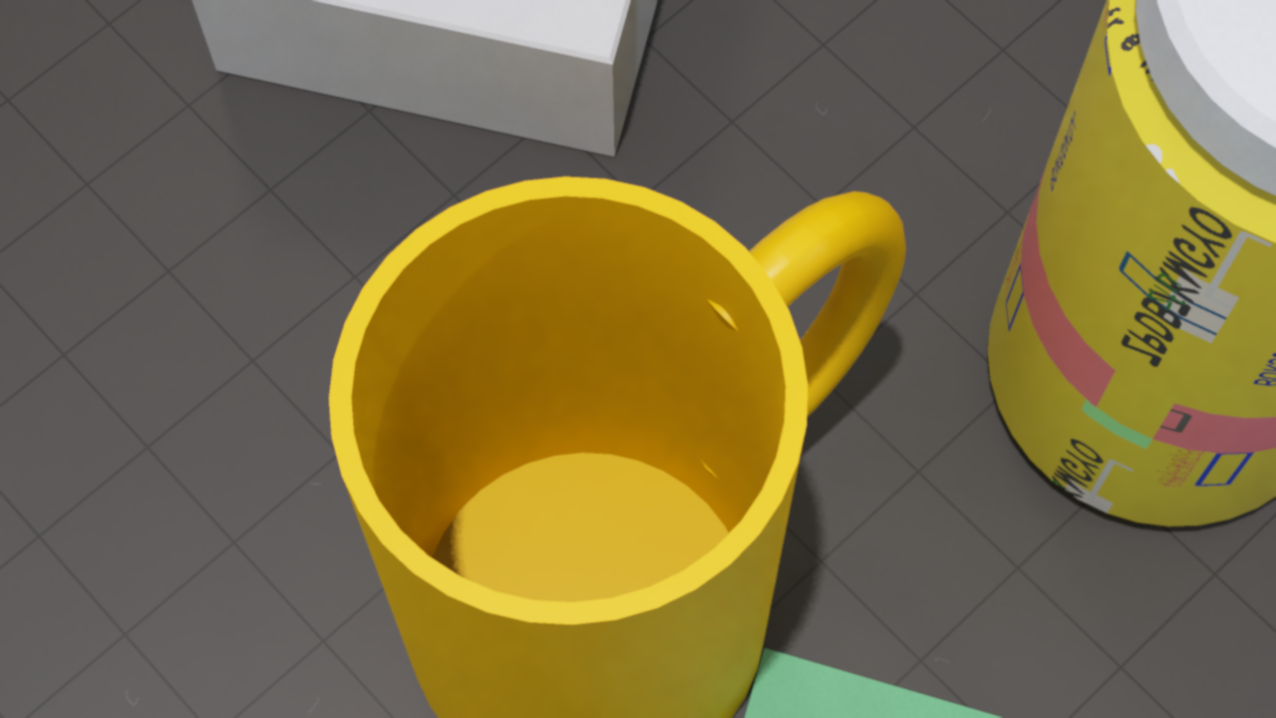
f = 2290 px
Q: Distance of the point at column 489, row 110 from the lens?
1) 204 millimetres
2) 447 millimetres
3) 93 millimetres
A: 2) 447 millimetres
Q: Length of the straight line joining the point at column 1141, row 506 and the mug at pixel column 593, row 438?
1) 46 millimetres
2) 100 millimetres
A: 2) 100 millimetres
Q: Give an estimate of the distance between the point at column 287, row 6 and the point at column 1164, row 390.
1) 312 millimetres
2) 177 millimetres
3) 549 millimetres
4) 967 millimetres
A: 2) 177 millimetres
Q: The point at column 886, row 217 is how far from the camera?
1) 1108 millimetres
2) 1963 millimetres
3) 353 millimetres
4) 625 millimetres
A: 3) 353 millimetres
Q: Compute the depth of the point at column 1137, row 150 in camera coordinates.
1) 319 millimetres
2) 1256 millimetres
3) 633 millimetres
A: 1) 319 millimetres
Q: The point at column 462, row 275 to the point at column 886, row 217, how far?
1) 147 millimetres
2) 45 millimetres
3) 99 millimetres
4) 66 millimetres
A: 4) 66 millimetres
